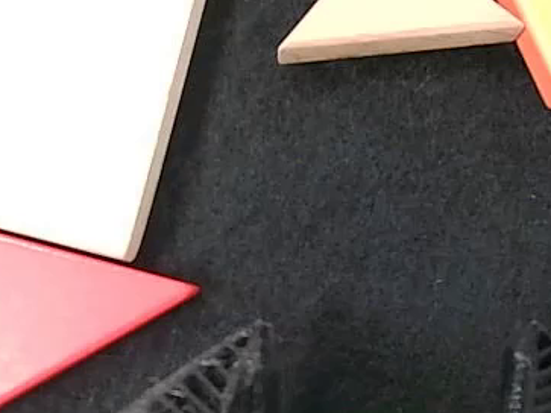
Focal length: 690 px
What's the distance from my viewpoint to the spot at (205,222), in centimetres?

Roughly 13.5 cm from the viewpoint.

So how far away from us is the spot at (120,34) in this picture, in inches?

Somewhere near 5.5 in.

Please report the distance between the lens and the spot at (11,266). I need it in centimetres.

Estimated at 13.2 cm.

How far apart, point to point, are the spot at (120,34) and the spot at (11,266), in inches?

Best guess: 1.9 in.

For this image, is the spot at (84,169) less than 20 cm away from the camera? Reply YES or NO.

YES

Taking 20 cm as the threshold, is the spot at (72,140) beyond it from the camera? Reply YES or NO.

NO

